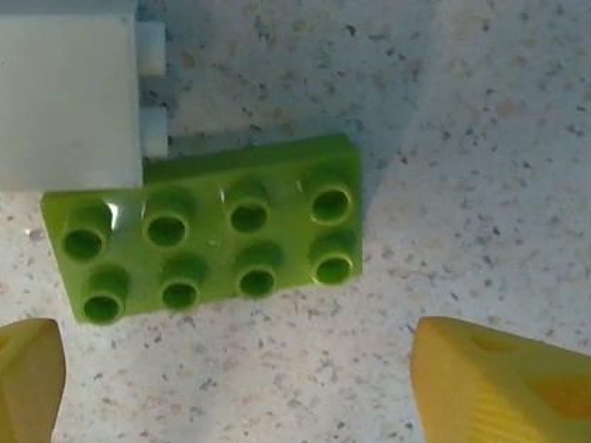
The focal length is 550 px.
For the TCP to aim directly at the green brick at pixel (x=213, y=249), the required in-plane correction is 5 mm to the left and 2 mm up.
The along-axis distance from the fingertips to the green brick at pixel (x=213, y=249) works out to 24 mm.
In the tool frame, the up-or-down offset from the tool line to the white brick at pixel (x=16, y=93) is 39 mm up.
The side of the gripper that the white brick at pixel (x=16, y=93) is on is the left.
